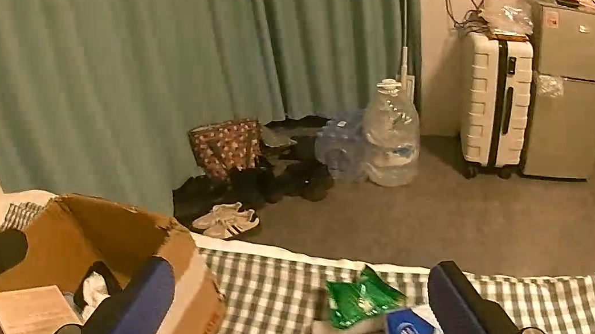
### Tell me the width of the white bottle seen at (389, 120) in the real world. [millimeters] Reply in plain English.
In reality, the white bottle seen at (389, 120) is 234 mm wide.

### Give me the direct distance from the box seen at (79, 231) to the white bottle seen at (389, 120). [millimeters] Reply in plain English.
The Euclidean distance from the box seen at (79, 231) to the white bottle seen at (389, 120) measures 1191 mm.

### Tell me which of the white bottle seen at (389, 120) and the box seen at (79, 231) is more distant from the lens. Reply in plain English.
Between the white bottle seen at (389, 120) and the box seen at (79, 231), the one lying at greater depth is the white bottle.

